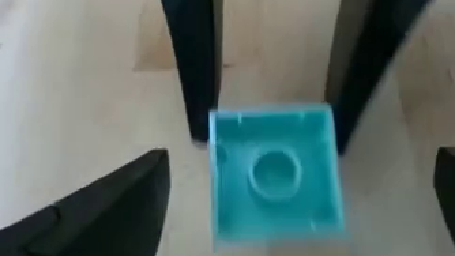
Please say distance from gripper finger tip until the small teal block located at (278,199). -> ~1.1 centimetres
